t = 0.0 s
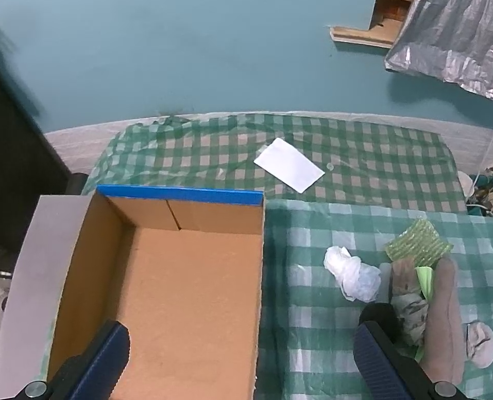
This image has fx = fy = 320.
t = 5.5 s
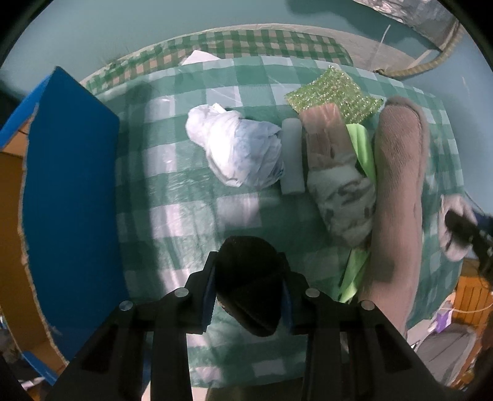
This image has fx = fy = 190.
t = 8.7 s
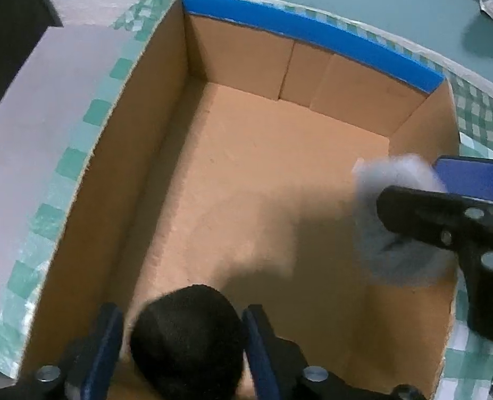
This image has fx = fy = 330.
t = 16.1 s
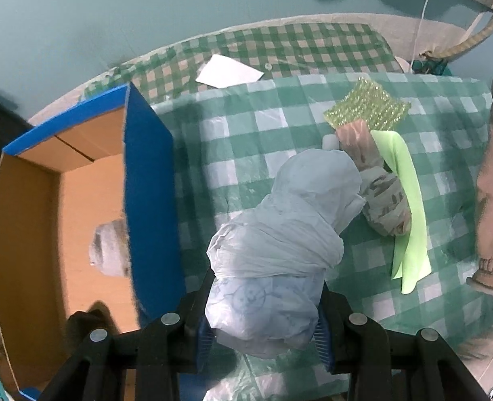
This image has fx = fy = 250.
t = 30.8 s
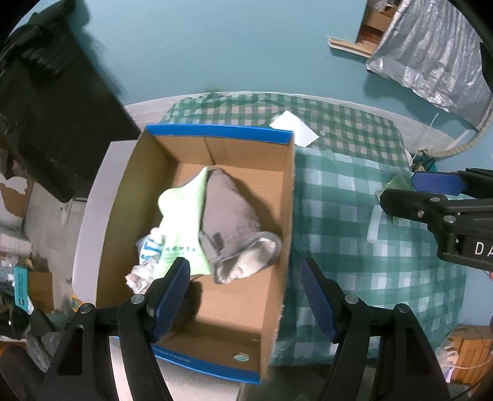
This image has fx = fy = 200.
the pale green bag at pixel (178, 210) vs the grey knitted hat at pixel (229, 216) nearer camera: The grey knitted hat
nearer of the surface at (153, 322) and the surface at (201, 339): The surface at (153, 322)
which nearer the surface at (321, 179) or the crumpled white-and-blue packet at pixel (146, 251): The crumpled white-and-blue packet at pixel (146, 251)
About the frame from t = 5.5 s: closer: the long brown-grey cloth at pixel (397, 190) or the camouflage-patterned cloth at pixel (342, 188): The long brown-grey cloth
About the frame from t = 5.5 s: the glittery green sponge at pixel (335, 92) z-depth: 160 millimetres
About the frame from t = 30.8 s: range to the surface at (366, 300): 254 millimetres
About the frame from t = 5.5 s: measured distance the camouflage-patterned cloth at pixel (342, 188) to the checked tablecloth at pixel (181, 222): 134 millimetres
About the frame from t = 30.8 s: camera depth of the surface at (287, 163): 266 millimetres
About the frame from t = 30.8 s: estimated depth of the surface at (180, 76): 709 millimetres
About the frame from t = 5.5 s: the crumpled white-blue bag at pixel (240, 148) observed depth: 119 millimetres
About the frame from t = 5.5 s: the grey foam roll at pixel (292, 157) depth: 156 millimetres
